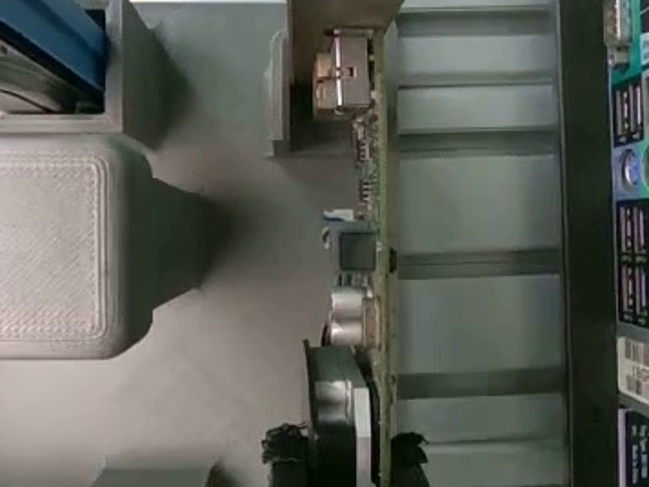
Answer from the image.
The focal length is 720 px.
**What's the range from the camera to the tray located at (x=220, y=347) in cm?**
~23.1 centimetres

**Tell me the distance from the viewpoint to the point at (x=591, y=160). In cm, please.**
~22.0 centimetres

**Estimate the camera's range to the point at (x=639, y=478). In cm, please.**
~22.4 centimetres

**How far does the point at (x=528, y=282) lie from the point of view of this shot in cm?**
~23.9 centimetres

**How far away from the viewer does the point at (x=117, y=369) sit in cm?**
~22.9 centimetres

**Estimate how far from the lens the point at (x=615, y=347) is. In cm, please.**
~22.2 centimetres

**Estimate the camera's range to the point at (x=202, y=362). In cm, please.**
~23.0 centimetres

**Find the depth of the point at (x=8, y=208). In cm, please.**
~8.9 centimetres

